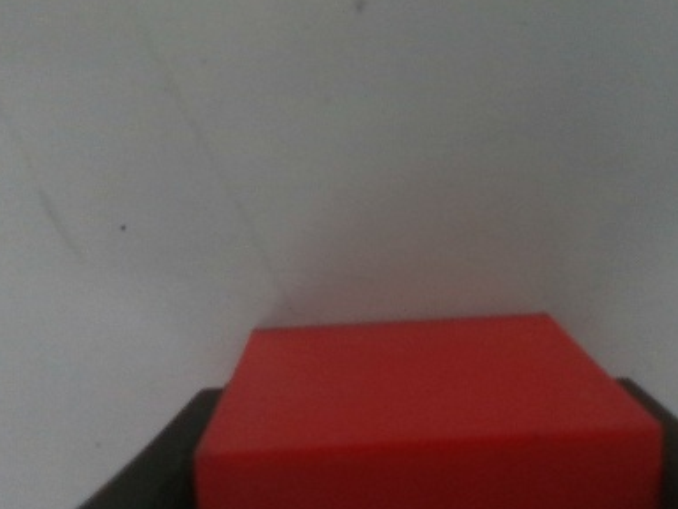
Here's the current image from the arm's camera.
### Depth of the red cube at (426, 432) from the viewer? Tell me briefly.
The red cube at (426, 432) sits about 9.6 centimetres away.

### I want to know how far pixel (355, 163) is from the camera. Tell me briefly.
I'd estimate 12.9 centimetres.

### How far away from the viewer does pixel (359, 502) sit? Tell me briefly.
Roughly 9.5 centimetres from the viewpoint.

### Give me the range from the camera to pixel (399, 502). Tell me briefly.
It's roughly 9.5 centimetres from the lens.

### From this vantage point, how far off is pixel (564, 319)? Tell me briefly.
Looks like 13.5 centimetres.

### what is distance of pixel (255, 105) to the camera
Tell me briefly.
The camera is 12.7 centimetres from pixel (255, 105).

